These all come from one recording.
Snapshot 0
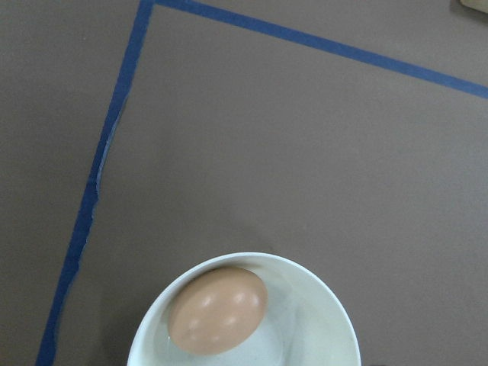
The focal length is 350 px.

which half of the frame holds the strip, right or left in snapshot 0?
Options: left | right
right
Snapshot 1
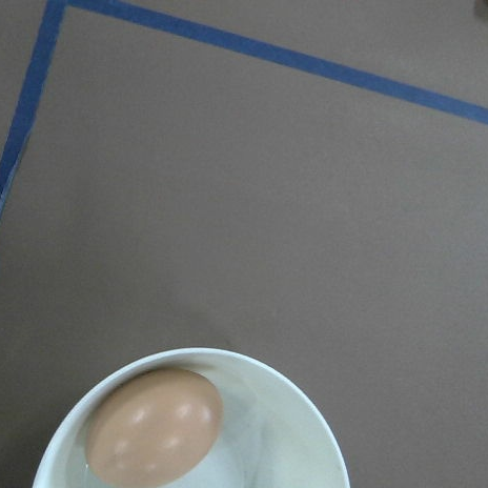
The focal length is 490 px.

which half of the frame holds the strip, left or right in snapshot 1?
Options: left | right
right
